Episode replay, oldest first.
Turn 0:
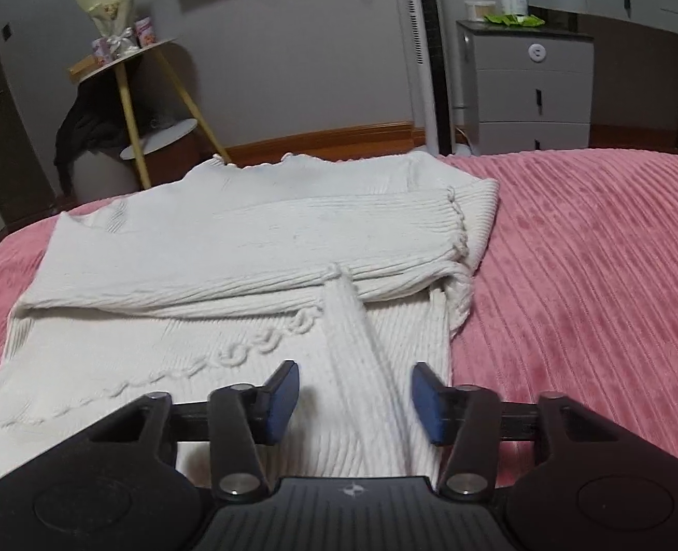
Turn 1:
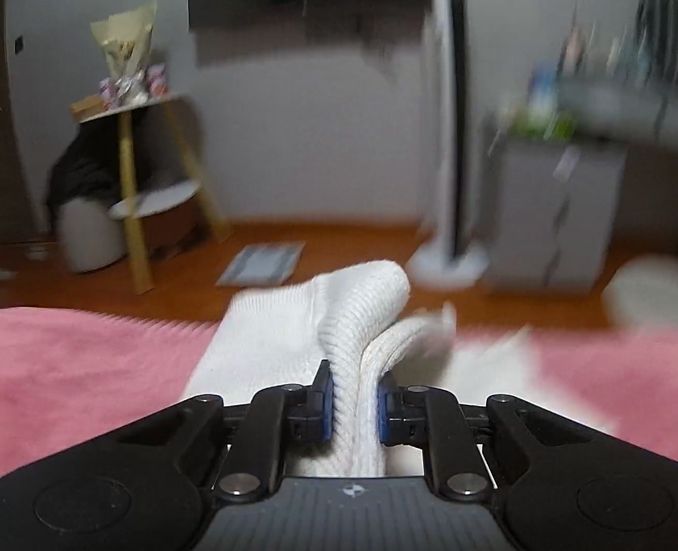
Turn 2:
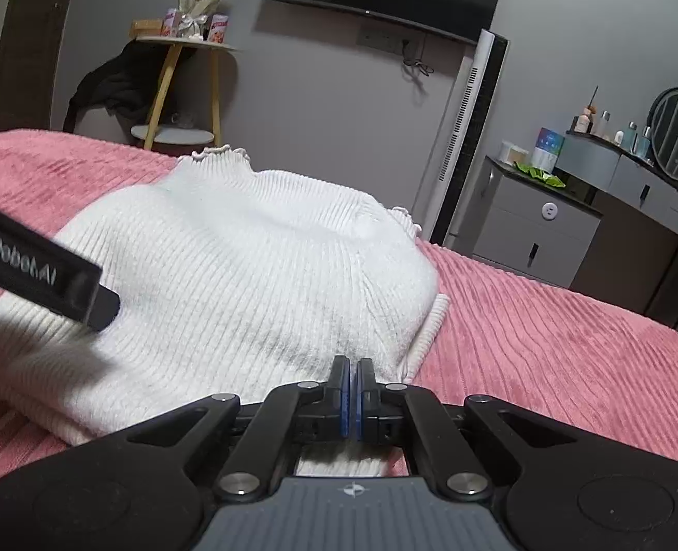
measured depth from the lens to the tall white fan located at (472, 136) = 48.8 inches
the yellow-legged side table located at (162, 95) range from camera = 50.2 inches
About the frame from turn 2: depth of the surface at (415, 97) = 59.0 inches
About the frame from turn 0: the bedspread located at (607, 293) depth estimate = 6.9 inches
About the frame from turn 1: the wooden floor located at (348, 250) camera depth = 61.3 inches
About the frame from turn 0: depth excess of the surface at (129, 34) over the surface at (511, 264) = 37.3 inches
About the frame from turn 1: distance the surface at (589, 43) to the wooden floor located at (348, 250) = 50.0 inches
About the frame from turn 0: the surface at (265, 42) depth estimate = 56.1 inches
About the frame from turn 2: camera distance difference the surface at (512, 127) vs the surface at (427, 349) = 46.0 inches
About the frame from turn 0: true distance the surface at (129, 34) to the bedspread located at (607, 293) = 67.2 inches
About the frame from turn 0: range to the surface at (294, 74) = 59.6 inches
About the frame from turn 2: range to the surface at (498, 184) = 44.5 inches
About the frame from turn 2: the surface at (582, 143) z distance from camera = 44.8 inches
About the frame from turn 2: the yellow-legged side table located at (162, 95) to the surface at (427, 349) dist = 59.3 inches
